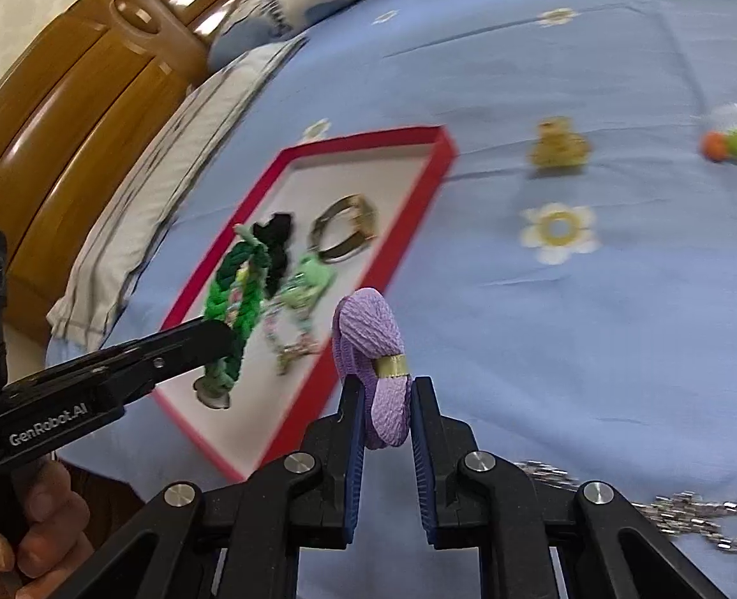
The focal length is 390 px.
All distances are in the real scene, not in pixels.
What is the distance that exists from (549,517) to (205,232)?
1.639ft

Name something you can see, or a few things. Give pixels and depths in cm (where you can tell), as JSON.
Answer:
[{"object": "tray", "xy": [427, 178], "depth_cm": 26.5}, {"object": "silver chain", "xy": [713, 511]}, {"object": "purple hair tie", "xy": [371, 352]}]

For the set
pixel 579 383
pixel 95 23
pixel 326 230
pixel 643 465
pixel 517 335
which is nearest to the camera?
pixel 643 465

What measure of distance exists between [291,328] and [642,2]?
479mm

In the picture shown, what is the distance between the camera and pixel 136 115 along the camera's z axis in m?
0.84

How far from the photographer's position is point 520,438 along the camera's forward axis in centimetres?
16.1

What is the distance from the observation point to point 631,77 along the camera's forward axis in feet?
0.72

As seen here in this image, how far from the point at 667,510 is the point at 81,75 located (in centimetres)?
125.6

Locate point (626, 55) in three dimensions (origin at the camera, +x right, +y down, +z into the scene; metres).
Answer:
(0.218, -0.207, 0.231)

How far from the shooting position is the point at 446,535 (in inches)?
2.50

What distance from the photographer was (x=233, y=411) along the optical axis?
0.891 feet

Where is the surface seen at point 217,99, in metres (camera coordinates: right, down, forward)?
(-0.299, -0.387, 0.655)

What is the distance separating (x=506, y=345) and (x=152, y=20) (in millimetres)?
1268

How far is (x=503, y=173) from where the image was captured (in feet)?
0.83

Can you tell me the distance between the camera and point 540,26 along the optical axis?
1.025 ft

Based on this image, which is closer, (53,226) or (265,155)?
(265,155)

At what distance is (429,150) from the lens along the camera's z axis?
0.990 feet

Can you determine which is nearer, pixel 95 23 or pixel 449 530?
pixel 449 530
